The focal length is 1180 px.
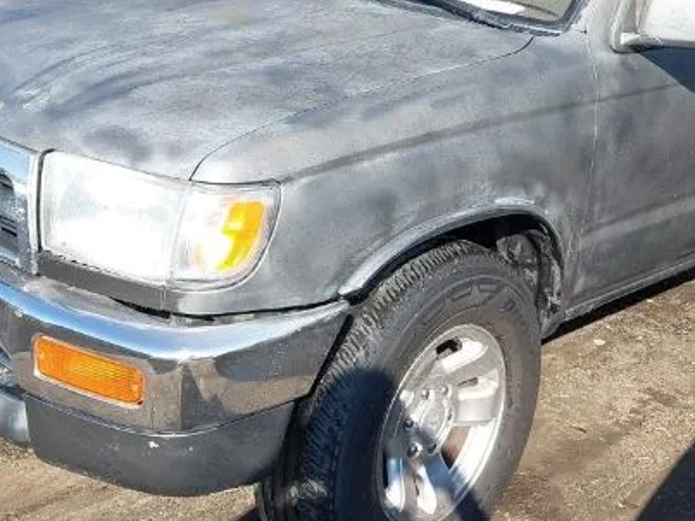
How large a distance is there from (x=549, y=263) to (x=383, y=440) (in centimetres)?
80

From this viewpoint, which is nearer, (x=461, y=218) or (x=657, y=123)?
(x=461, y=218)

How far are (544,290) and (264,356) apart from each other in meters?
1.17

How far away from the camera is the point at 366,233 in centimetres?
264

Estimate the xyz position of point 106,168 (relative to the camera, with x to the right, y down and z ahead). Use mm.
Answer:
(-508, -196, 2498)

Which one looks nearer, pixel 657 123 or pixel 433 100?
pixel 433 100

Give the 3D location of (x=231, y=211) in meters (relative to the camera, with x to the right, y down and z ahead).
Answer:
(-0.24, -0.10, 2.45)

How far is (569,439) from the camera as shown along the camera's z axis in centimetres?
402

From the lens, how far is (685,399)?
14.4 feet

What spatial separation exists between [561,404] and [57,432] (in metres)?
2.17

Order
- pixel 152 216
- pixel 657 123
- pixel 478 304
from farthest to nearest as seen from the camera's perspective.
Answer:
pixel 657 123 → pixel 478 304 → pixel 152 216

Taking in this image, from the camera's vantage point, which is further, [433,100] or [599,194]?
[599,194]

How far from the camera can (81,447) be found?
2.58m

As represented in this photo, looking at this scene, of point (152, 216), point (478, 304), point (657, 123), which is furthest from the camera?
point (657, 123)

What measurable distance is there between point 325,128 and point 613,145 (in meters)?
1.13

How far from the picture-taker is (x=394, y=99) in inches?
108

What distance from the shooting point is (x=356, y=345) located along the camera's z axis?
271 cm

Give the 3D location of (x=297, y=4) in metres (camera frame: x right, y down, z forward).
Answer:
(-0.15, -0.75, 3.41)

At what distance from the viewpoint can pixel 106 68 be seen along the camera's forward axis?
9.20ft

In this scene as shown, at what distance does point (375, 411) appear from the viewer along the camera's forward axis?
108 inches

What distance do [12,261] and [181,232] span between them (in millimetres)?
461

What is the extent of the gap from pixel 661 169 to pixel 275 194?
1.59 m

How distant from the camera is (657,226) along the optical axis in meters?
3.71
